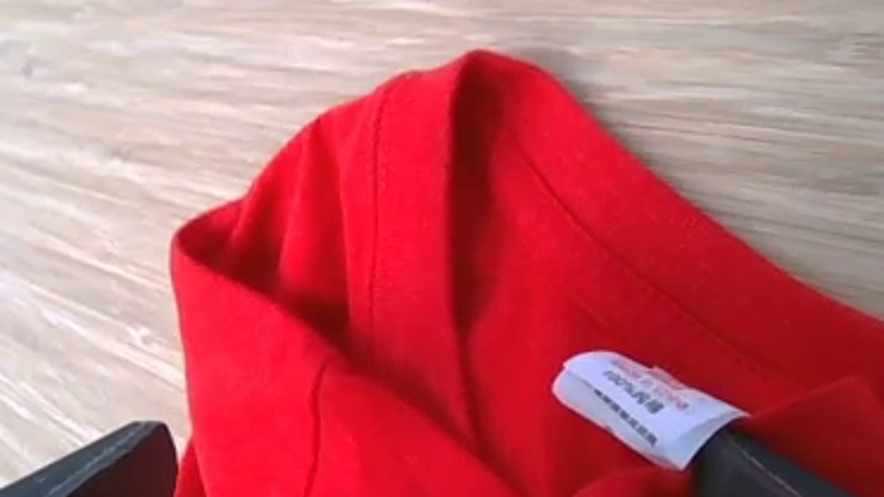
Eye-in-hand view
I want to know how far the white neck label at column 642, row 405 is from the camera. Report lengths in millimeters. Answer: 142
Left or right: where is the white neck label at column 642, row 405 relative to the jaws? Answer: right
